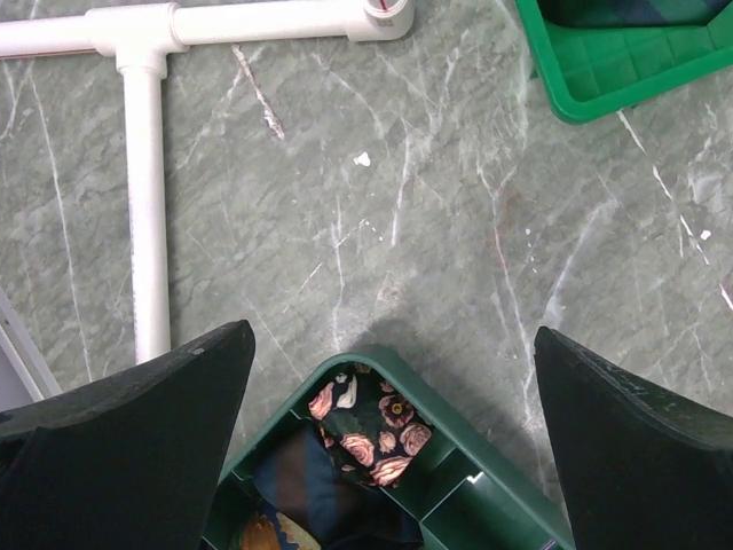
depth reading for the point at (x=672, y=402) (cm):
8
depth reading for the point at (x=282, y=99) (cm):
39
viewer distance to the point at (x=489, y=54) (cm):
36
the point at (x=101, y=502) distance from lens (cm):
8
